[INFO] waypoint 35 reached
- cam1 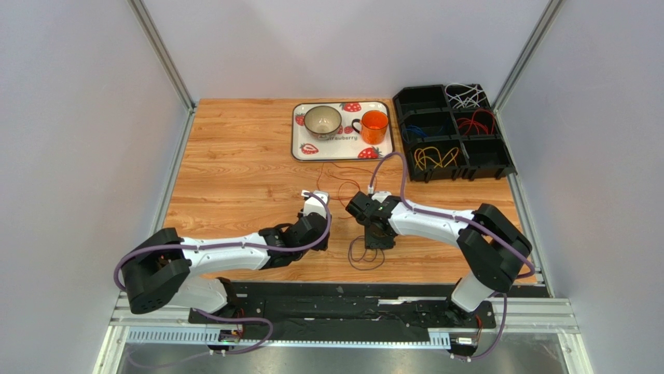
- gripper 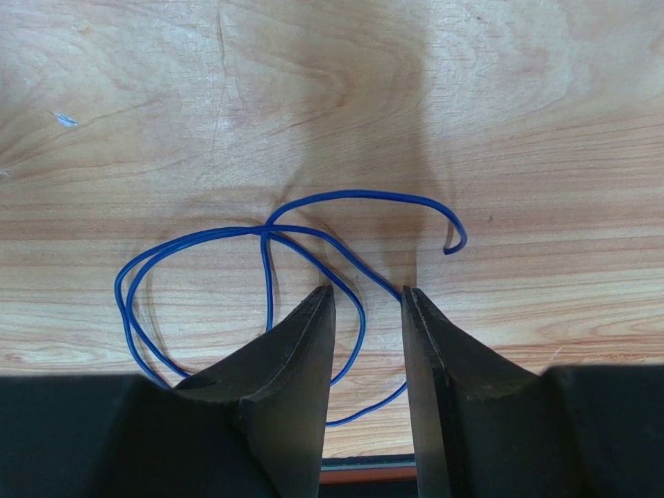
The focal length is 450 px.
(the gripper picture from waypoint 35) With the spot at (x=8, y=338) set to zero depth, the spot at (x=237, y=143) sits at -4.4 centimetres.
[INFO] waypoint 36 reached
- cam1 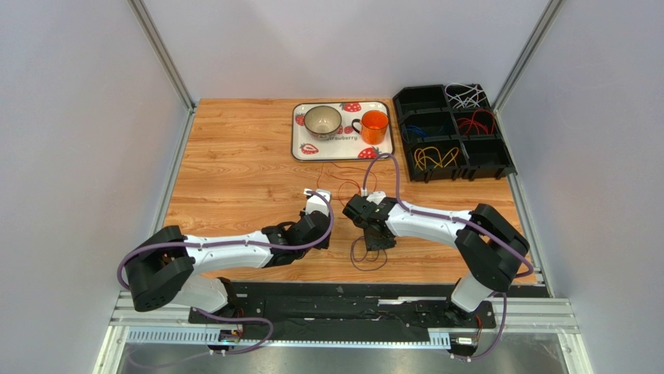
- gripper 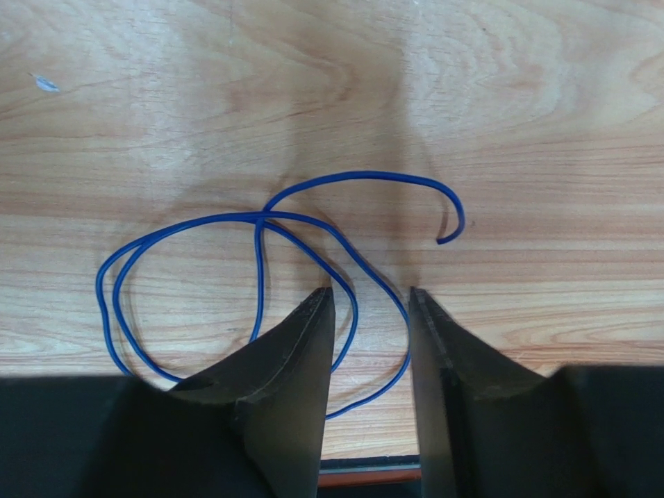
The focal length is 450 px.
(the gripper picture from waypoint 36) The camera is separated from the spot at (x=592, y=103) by 12.0 centimetres.
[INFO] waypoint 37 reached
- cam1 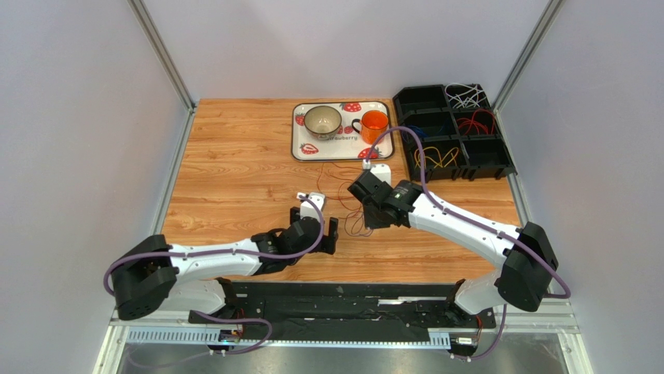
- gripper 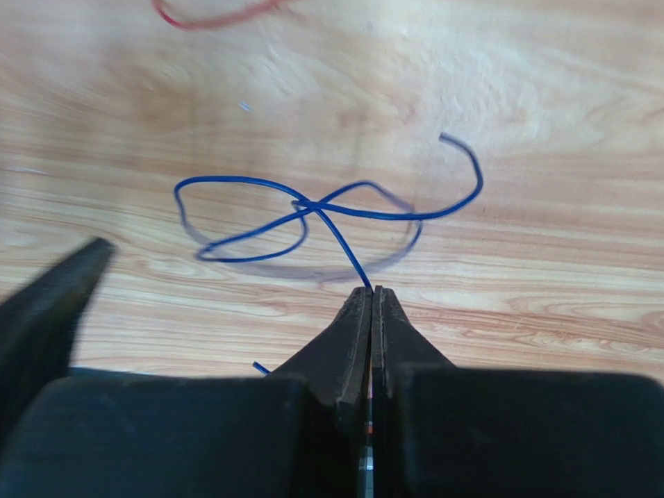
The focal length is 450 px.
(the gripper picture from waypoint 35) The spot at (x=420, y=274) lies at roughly 14.7 centimetres from the camera.
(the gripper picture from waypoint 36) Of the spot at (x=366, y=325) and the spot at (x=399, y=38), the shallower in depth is the spot at (x=399, y=38).
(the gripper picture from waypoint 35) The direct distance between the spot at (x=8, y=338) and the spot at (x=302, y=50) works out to 14.5 centimetres.
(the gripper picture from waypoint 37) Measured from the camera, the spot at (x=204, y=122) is 20.5 centimetres away.
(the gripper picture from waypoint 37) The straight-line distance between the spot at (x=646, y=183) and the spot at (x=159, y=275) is 24.7 centimetres.
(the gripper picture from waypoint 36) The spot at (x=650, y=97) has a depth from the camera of 11.9 centimetres.
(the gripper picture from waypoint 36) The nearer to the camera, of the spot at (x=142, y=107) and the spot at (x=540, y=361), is the spot at (x=142, y=107).
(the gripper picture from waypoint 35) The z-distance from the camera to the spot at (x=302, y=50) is 10.9 centimetres.
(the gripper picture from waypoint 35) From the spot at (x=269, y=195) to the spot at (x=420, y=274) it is 5.5 centimetres.
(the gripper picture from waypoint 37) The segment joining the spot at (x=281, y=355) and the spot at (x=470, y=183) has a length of 14.1 centimetres.
